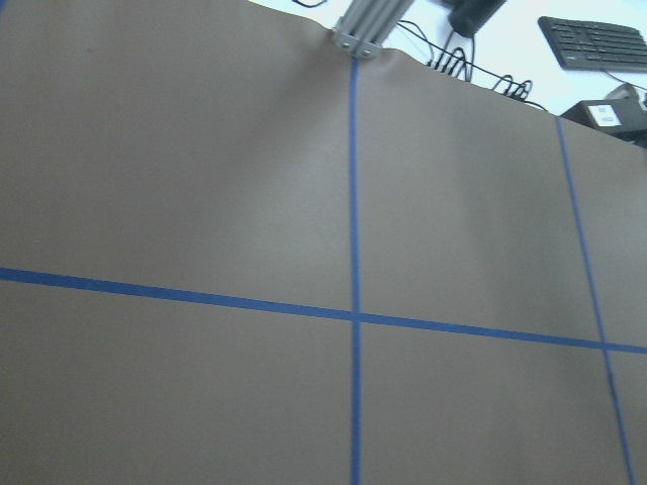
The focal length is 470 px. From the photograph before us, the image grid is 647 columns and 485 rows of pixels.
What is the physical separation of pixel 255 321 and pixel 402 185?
27.8cm

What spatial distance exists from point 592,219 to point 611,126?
1.114ft

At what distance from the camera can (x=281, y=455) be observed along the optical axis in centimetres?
42.4

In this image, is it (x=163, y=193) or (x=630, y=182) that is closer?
(x=163, y=193)

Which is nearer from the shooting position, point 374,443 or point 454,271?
point 374,443

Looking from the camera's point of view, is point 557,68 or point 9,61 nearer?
point 9,61

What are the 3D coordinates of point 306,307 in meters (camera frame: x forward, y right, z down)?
(0.488, -0.017, 0.066)

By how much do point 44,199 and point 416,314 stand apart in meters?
0.40

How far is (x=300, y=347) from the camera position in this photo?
1.541 feet

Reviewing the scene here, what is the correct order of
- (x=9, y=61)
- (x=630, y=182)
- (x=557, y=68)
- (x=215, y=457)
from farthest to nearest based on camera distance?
1. (x=557, y=68)
2. (x=630, y=182)
3. (x=9, y=61)
4. (x=215, y=457)

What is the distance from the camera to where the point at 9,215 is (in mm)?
394

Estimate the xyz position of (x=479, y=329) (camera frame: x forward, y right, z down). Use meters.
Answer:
(0.585, 0.195, 0.107)

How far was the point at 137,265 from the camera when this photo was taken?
1.400 feet

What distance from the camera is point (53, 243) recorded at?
0.40 m

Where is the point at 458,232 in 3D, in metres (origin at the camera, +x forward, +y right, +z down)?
(0.630, 0.181, -0.016)

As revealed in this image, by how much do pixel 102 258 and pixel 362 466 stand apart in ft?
1.02

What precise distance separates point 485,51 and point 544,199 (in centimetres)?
44.2

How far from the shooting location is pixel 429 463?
0.49 meters

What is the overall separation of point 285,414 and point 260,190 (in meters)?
0.23

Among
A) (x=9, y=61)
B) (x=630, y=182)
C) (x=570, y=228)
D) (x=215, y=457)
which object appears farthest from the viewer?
(x=630, y=182)

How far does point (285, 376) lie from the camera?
1.482 ft

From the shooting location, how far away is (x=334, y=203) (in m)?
0.55

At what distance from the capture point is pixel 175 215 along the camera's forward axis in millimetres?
460
